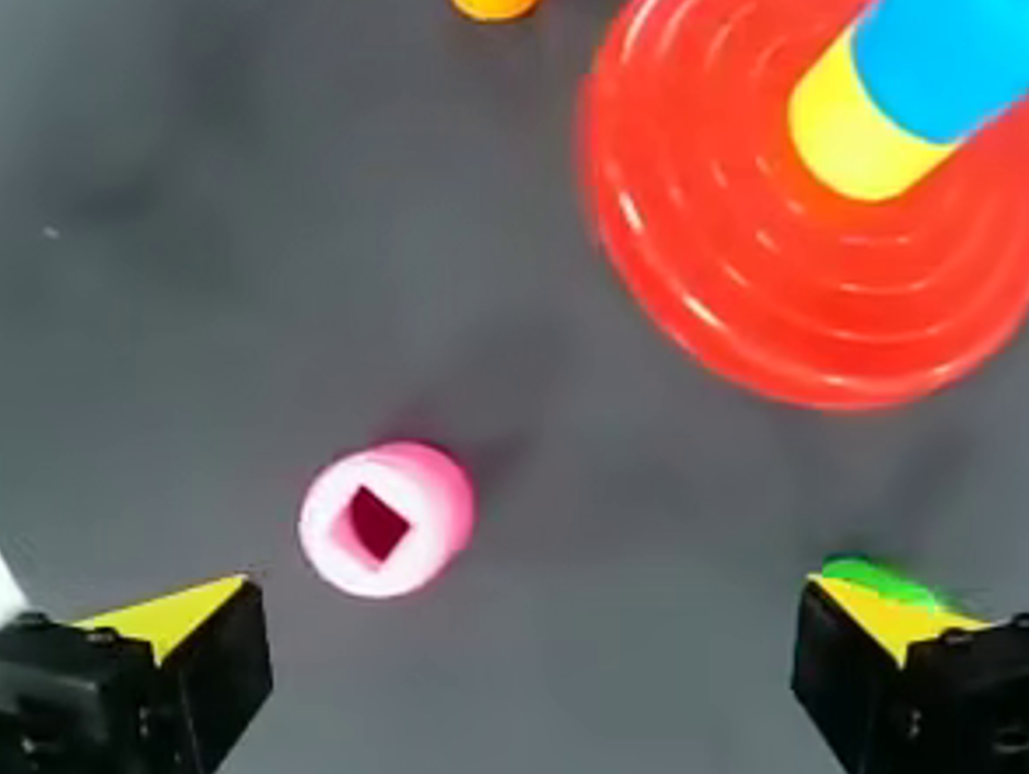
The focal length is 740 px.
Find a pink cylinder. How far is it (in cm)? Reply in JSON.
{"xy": [383, 520], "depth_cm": 18.7}
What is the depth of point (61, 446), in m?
0.222
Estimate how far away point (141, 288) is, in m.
0.230
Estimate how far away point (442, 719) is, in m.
0.214
